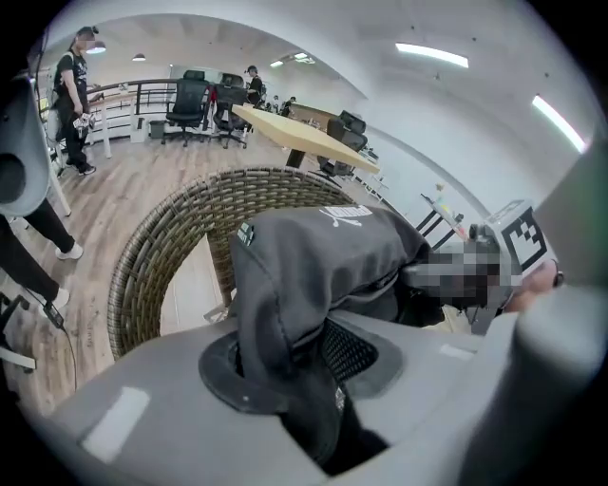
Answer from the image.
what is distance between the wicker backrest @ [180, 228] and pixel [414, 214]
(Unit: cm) 404.3 centimetres
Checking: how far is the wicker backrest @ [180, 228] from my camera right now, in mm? 160 millimetres
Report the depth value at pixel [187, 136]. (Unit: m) 1.717 metres
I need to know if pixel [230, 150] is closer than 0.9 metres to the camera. No
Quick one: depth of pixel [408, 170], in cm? 278.2 centimetres
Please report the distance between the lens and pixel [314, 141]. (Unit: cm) 36.8 centimetres
